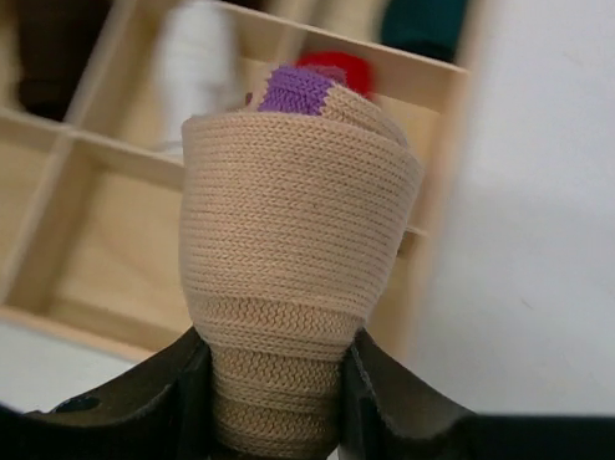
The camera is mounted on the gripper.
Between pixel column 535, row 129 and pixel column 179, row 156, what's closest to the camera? Pixel column 179, row 156.
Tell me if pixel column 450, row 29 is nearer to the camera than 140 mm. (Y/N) N.
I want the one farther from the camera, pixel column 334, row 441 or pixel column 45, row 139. Pixel column 45, row 139.
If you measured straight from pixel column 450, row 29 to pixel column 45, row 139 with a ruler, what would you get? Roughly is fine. 265 mm.
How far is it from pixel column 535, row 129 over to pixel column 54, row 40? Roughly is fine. 329 mm.
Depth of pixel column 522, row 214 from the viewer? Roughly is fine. 338 mm.
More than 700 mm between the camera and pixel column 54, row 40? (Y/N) N.
